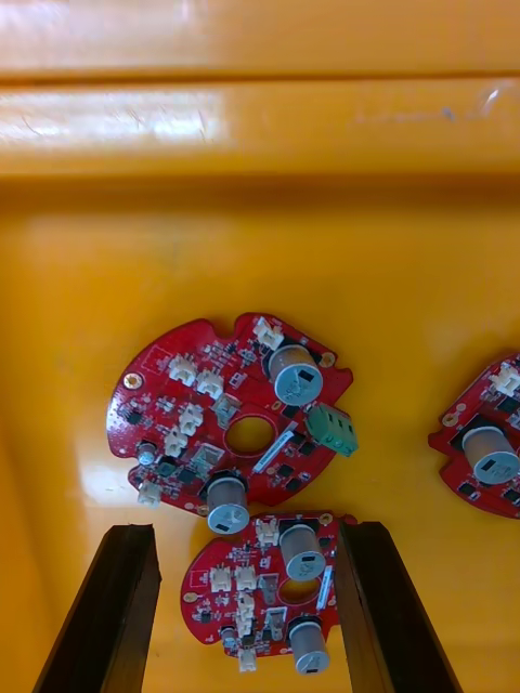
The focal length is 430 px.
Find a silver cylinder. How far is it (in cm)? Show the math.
Pixel: (302, 554)
Endpoints: (284, 558), (318, 547)
Size in the image = √((318 - 284)² + (558 - 547)²) = 36 px
Actual size ≈ 1.4 cm
Depth = focal length · actual size / size in the image = 430 · 1.4 / 36 = 16.7 cm
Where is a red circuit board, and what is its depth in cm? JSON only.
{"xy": [154, 403], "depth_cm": 15.4}
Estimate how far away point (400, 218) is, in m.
0.14
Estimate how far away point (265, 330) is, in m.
0.14
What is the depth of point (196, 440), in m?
0.16
